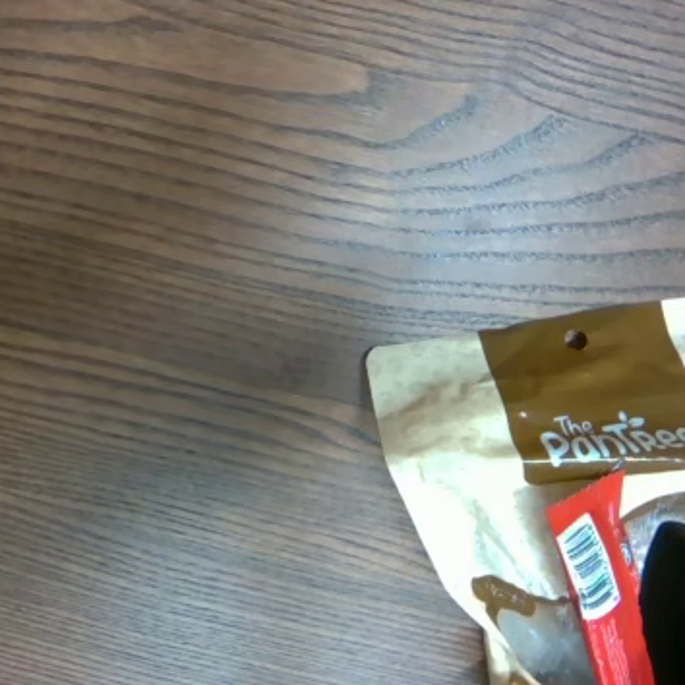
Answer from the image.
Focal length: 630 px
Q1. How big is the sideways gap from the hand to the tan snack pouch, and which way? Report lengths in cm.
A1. 14.0 cm right

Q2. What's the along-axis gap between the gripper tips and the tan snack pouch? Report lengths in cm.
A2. roughly 12.8 cm

